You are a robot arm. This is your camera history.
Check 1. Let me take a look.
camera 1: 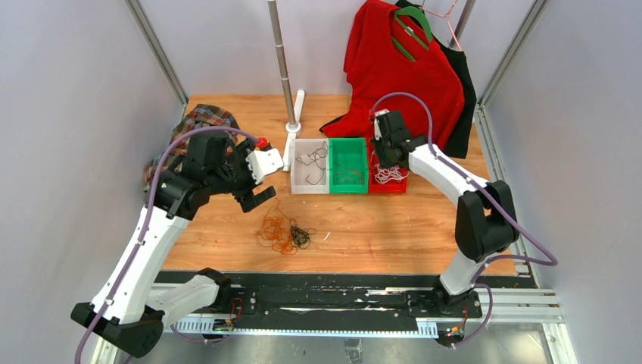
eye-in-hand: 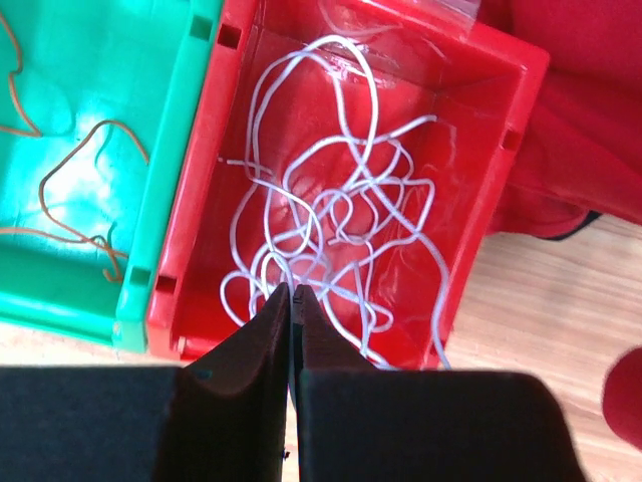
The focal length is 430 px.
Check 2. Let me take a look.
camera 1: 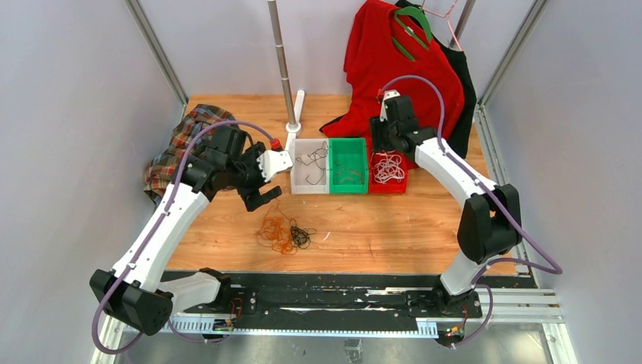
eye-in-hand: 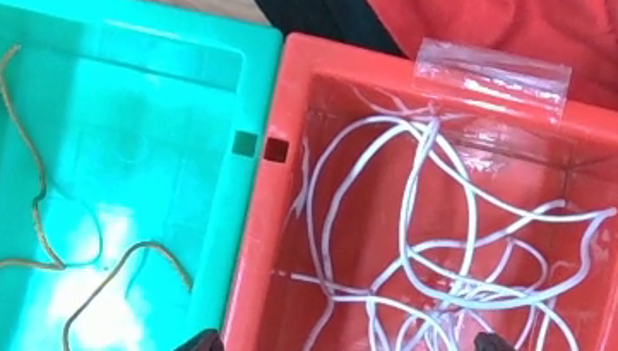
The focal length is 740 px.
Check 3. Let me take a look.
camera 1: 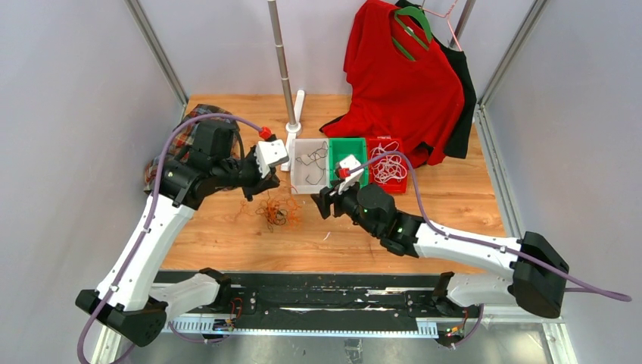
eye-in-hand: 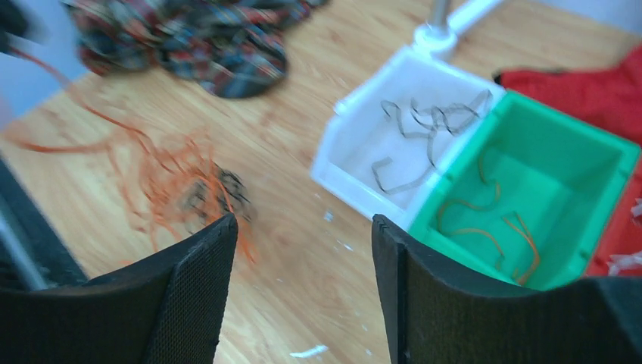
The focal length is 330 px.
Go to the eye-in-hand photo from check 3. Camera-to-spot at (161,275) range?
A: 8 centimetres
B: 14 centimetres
A
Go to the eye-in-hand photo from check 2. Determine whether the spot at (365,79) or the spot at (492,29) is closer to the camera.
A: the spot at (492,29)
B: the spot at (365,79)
B
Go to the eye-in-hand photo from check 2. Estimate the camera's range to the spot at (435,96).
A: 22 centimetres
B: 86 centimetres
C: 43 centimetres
A
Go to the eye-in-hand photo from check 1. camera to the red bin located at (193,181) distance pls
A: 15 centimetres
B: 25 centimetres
A
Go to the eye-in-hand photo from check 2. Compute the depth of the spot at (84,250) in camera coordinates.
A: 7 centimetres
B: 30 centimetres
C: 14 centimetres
B
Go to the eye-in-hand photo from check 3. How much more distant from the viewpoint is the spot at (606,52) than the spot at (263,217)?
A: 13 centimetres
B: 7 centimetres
B
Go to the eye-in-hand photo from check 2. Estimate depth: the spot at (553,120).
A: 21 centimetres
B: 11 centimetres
A
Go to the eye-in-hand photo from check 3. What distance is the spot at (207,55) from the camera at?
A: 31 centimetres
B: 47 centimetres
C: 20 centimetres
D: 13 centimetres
B
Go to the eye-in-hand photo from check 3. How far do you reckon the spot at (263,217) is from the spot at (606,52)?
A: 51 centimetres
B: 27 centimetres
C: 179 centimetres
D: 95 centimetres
A
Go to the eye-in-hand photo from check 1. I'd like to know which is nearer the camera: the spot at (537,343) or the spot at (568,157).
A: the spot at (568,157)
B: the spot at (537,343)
A
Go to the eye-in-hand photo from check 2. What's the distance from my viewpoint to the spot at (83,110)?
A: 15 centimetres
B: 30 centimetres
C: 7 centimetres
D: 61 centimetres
B
